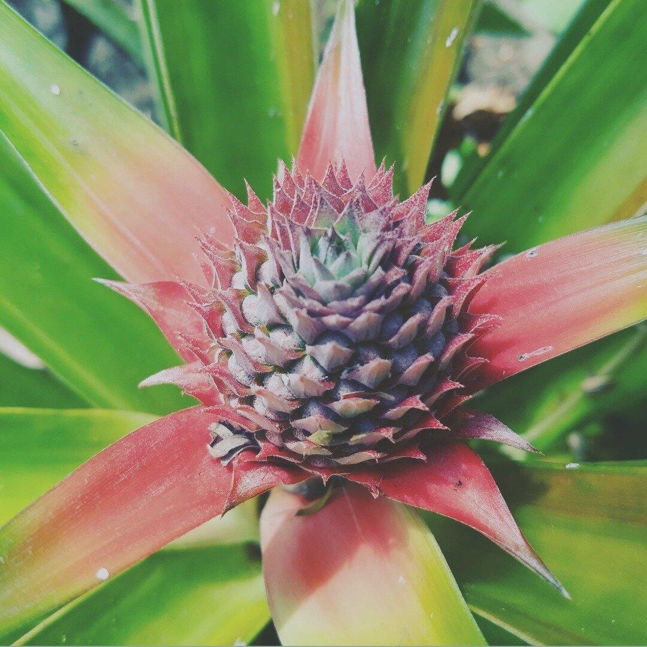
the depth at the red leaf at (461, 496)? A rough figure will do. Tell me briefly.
Looking through the camera, the red leaf at (461, 496) is about 23 cm away.

